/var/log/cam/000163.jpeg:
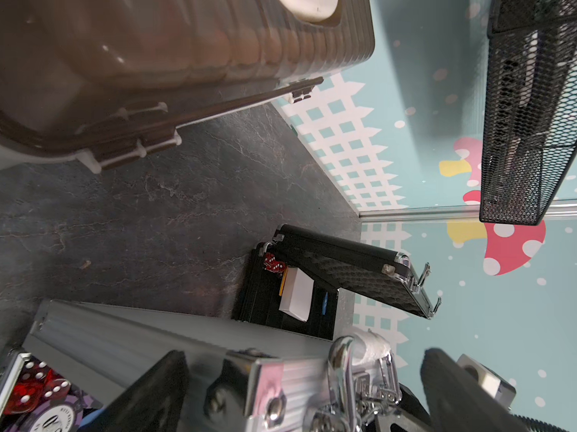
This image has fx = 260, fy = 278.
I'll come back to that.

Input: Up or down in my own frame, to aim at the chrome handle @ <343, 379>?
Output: down
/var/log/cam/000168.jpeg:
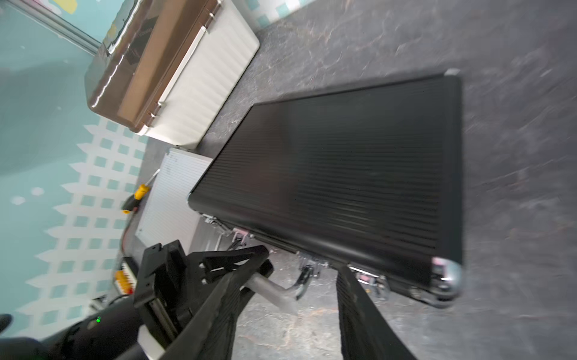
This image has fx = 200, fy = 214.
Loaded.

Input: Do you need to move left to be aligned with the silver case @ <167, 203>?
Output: Yes.
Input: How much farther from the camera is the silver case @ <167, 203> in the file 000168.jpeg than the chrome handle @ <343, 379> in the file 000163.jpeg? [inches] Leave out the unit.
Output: 12.1
